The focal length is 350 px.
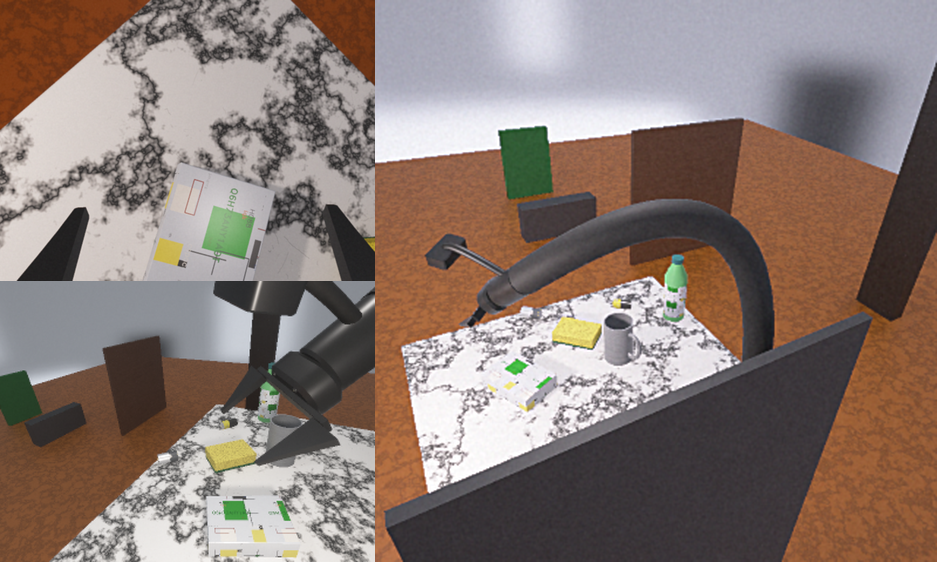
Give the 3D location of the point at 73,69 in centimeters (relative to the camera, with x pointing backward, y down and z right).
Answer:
(-35.2, -7.0, -11.2)

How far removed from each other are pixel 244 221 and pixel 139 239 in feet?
0.34

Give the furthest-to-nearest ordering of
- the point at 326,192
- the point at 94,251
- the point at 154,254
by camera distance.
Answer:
the point at 326,192
the point at 94,251
the point at 154,254

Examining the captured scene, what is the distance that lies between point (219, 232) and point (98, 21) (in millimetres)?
1132

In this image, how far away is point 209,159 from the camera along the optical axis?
1.172 feet

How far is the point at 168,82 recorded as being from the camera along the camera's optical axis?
0.36 metres

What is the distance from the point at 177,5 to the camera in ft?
1.23

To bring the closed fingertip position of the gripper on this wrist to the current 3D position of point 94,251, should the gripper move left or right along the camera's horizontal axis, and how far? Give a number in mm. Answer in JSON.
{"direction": "left", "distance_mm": 93}

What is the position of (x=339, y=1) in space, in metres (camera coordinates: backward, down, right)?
(-1.403, -0.570, 0.628)

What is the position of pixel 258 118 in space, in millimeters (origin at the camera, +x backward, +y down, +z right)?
(-369, -23, 75)

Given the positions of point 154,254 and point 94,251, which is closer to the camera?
point 154,254

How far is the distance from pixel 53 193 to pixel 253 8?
28.3cm

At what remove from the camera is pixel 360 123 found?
0.38 meters

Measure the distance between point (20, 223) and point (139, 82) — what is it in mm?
172

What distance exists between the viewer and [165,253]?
305mm

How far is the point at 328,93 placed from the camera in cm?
38.3

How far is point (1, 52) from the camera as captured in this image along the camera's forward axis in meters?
1.21

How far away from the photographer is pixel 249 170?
0.36m

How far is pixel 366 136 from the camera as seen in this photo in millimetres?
383

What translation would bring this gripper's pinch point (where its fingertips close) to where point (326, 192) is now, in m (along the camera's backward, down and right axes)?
(-0.246, 0.031, 0.143)

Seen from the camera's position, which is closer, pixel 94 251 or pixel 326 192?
pixel 94 251

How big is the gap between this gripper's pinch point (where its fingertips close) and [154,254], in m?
0.20

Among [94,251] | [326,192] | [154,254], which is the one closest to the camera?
[154,254]

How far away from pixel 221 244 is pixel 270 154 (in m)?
0.11

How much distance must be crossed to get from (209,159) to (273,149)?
7.0cm
